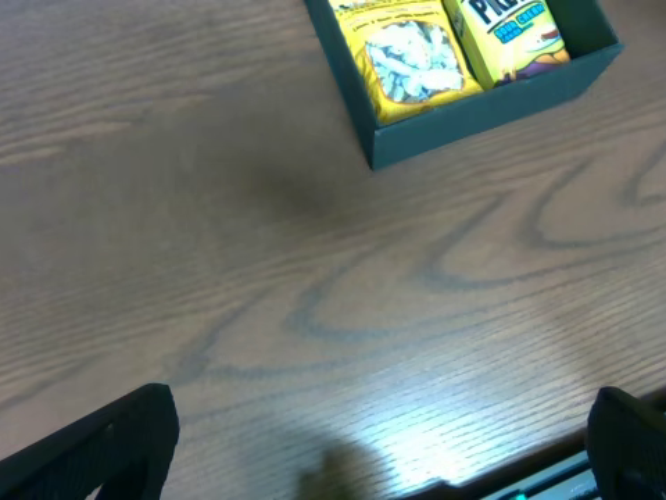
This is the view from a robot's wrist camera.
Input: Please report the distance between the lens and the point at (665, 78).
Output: ~15.1 inches.
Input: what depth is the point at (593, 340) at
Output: ~13.7 inches.
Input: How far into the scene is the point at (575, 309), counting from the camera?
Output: ~13.9 inches.
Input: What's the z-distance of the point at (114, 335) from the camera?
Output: ~14.9 inches.
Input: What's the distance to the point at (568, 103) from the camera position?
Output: ~15.2 inches.
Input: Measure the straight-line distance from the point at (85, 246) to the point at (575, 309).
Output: ~16.1 inches.
